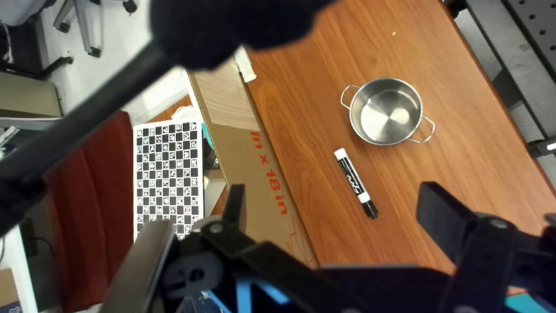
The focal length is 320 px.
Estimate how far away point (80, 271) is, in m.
2.00
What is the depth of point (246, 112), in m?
0.60
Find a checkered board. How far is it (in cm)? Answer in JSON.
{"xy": [169, 173], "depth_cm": 71.9}
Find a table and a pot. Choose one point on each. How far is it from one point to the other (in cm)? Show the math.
Table: pixel (415, 171), depth ≈ 49.1 cm
Pot: pixel (385, 112), depth ≈ 51.1 cm
Difference in the image plane ≈ 10.2 cm
Depth difference = 51.1 - 49.1 = 2.0 cm
Total distance = sqrt(difference in the image plane^2 + depth difference^2) = sqrt(10.2^2 + 2.0^2) = 10.4 cm
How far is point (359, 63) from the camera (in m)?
0.54
